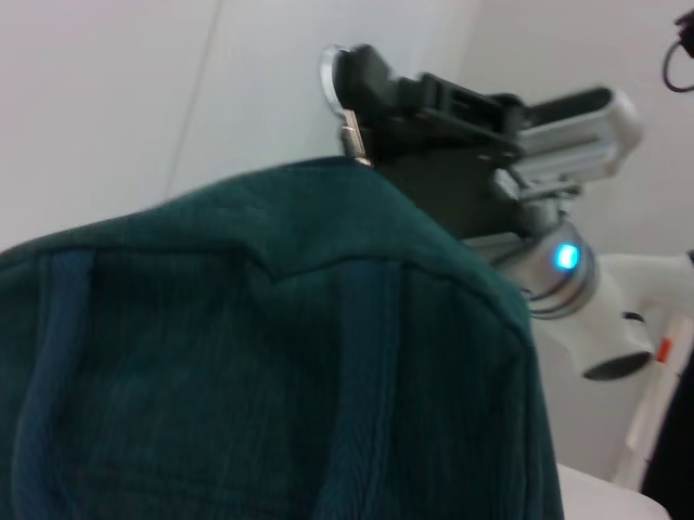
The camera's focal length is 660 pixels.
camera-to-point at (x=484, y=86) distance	147.0 cm
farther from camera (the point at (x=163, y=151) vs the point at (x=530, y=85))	The point at (x=530, y=85)
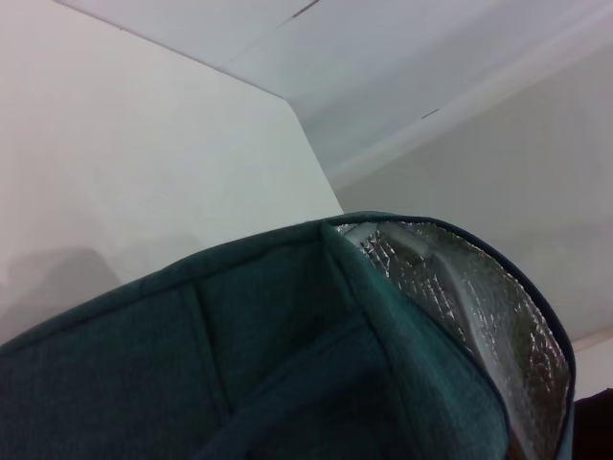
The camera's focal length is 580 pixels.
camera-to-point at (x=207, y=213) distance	49.2 cm
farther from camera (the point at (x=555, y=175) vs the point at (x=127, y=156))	The point at (x=555, y=175)
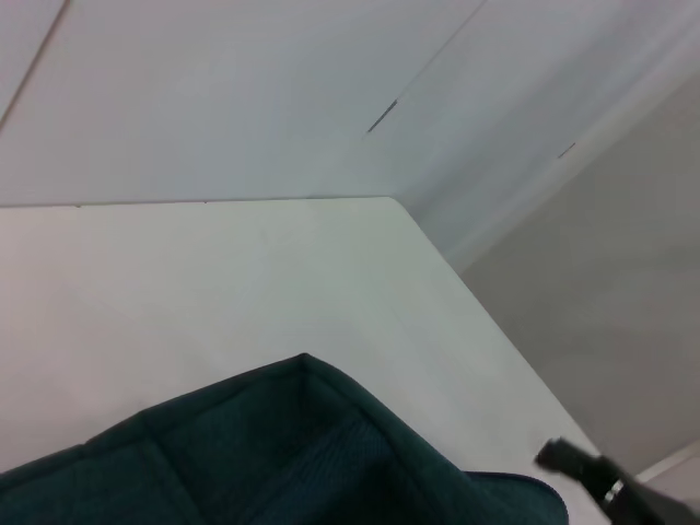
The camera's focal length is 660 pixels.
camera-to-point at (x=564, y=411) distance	83.9 cm
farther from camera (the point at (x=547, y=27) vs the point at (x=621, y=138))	The point at (x=621, y=138)
